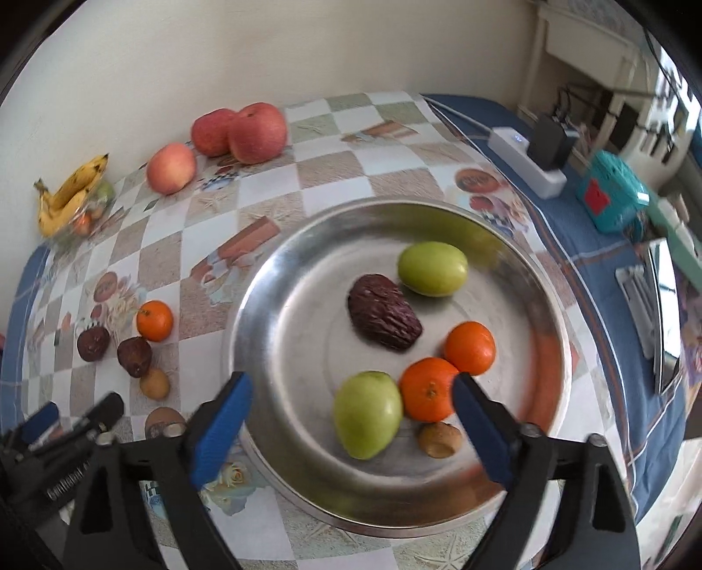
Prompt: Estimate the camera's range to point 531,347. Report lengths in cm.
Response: 16 centimeters.

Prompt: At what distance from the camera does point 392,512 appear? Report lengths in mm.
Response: 116 millimeters.

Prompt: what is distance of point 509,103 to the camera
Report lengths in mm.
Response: 381 millimeters.

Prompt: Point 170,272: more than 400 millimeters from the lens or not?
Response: No.

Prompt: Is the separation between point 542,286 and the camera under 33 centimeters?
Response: Yes.

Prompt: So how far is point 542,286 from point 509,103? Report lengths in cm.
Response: 51 centimeters.

